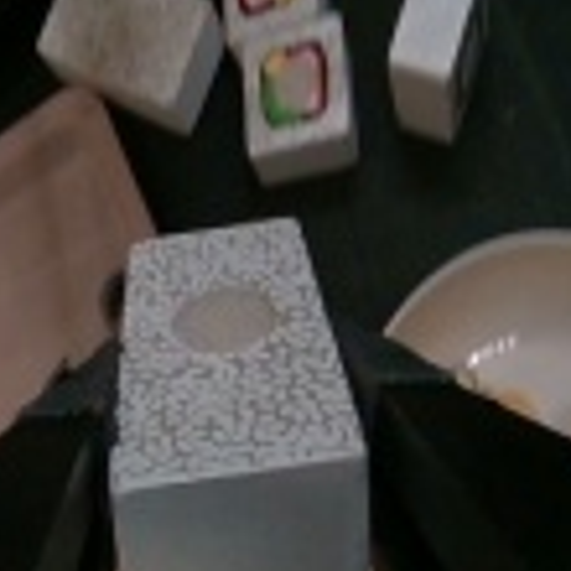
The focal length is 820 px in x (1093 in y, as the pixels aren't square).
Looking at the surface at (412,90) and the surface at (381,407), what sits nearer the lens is the surface at (381,407).
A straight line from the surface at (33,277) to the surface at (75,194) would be 3.1 cm long.
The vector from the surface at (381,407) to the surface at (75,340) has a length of 21.3 cm.
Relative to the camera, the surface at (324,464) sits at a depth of 9.9 cm.
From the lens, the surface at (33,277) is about 31.9 cm away.
